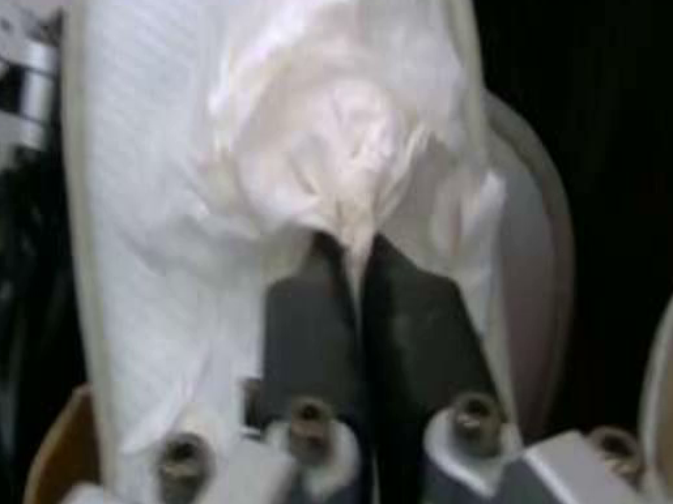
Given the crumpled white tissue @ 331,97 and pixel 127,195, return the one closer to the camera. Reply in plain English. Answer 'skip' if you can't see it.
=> The crumpled white tissue @ 331,97 is nearer the lens.
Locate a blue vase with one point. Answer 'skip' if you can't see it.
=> skip
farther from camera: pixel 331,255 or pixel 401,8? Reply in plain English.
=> Pixel 401,8 is deeper.
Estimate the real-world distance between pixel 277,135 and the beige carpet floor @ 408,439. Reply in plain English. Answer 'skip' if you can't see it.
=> skip
